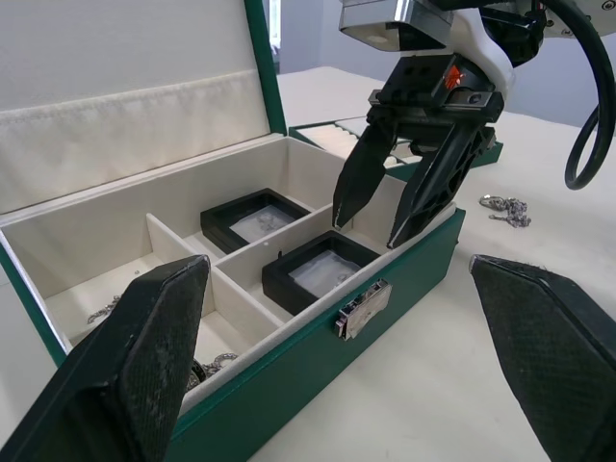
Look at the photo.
How far away does the display cases @ (318,273) sit from the point where this was shot, in cm?
26.3 cm
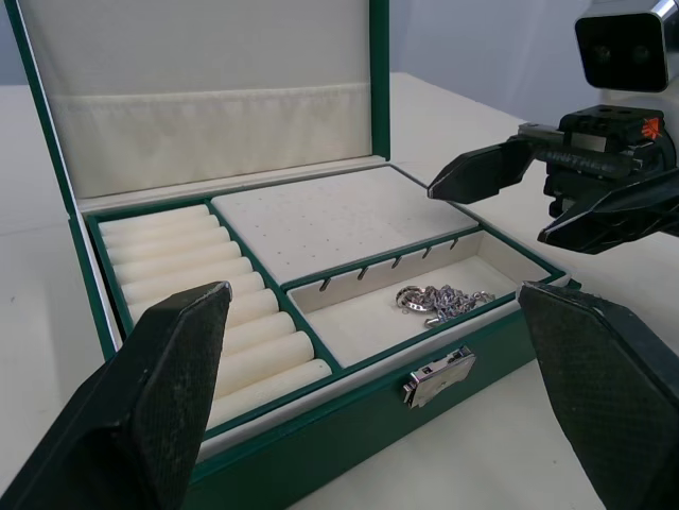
How far away does the dotted cream panel @ (340,218) sit from the point where this was shot, in cm?
25.6 cm
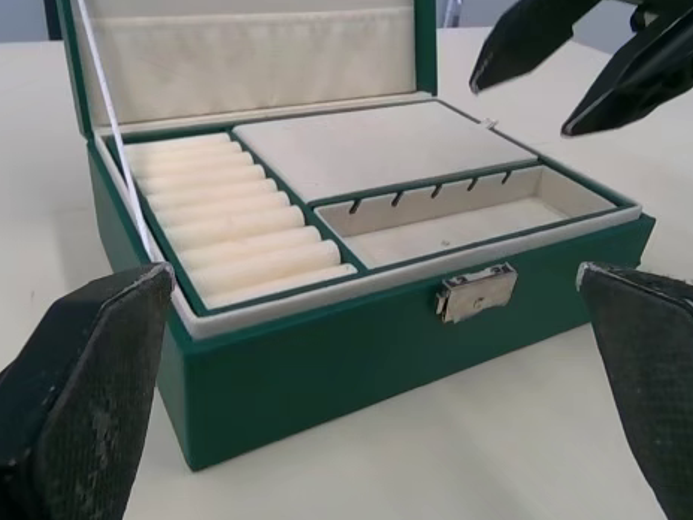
How far away does the surface at (557,178) sit from the point where this was shot, in cm?
31.9 cm
